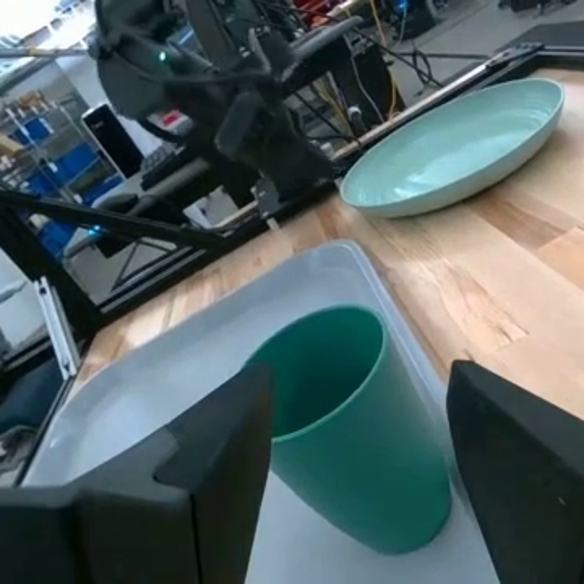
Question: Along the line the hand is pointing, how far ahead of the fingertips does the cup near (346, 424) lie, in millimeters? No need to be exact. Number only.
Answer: 75

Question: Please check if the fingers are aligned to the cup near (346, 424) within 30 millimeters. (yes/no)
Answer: no

